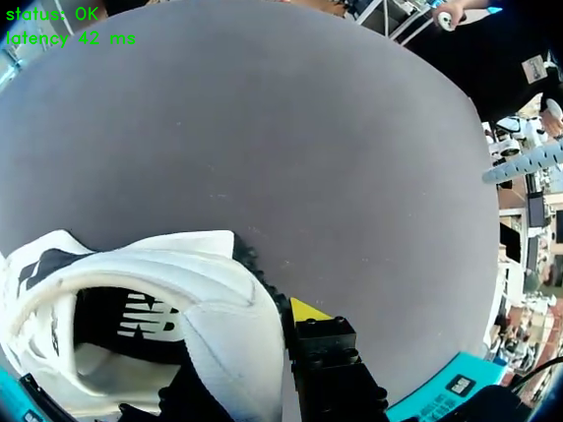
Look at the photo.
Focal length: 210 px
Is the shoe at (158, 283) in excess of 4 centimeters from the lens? Yes.
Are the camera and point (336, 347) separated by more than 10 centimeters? No.
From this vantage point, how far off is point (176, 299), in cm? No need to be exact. 6 centimeters.
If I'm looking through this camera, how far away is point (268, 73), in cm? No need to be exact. 17 centimeters.
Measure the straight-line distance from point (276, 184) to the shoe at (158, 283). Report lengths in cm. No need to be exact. 12 centimeters.
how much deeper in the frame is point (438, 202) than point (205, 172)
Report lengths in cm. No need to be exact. 8 centimeters.
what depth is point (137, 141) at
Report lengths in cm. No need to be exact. 14 centimeters.
